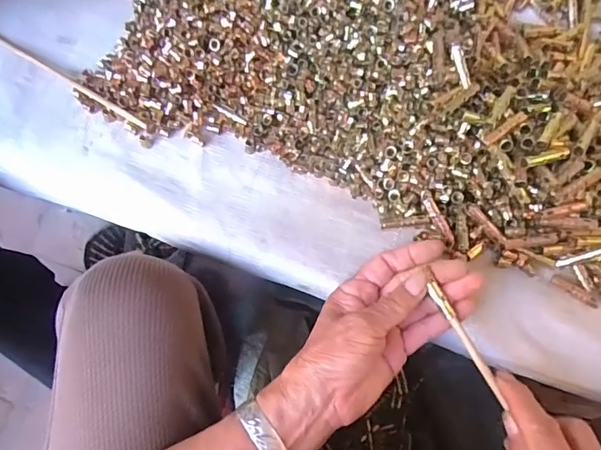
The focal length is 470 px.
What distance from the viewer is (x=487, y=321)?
368 mm

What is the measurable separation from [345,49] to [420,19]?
0.073 m

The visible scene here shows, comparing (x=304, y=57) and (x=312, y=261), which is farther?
(x=304, y=57)

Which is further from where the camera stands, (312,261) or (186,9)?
(186,9)

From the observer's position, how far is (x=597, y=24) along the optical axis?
501mm

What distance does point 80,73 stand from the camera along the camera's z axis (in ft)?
1.435

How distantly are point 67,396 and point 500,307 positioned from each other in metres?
0.332

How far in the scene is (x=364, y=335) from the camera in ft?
1.008

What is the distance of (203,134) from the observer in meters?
0.418

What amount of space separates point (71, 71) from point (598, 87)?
18.59 inches

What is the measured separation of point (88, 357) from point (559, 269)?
1.225 ft

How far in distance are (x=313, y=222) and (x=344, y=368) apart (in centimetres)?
12.9

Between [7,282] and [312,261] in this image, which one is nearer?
[312,261]

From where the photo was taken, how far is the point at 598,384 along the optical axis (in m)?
0.358

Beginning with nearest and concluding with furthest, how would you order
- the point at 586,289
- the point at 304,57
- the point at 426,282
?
the point at 426,282, the point at 586,289, the point at 304,57

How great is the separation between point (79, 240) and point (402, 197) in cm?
64.2

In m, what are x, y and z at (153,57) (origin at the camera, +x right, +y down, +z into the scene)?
(-0.130, -0.144, 0.419)

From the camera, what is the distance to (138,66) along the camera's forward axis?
0.421 m

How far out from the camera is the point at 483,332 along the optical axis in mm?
364

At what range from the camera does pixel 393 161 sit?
402 millimetres

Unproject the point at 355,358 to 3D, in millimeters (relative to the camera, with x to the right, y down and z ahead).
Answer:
(36, 89, 303)

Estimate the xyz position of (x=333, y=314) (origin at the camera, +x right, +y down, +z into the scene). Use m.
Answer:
(0.023, 0.066, 0.331)

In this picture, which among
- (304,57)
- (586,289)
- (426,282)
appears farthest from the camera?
(304,57)
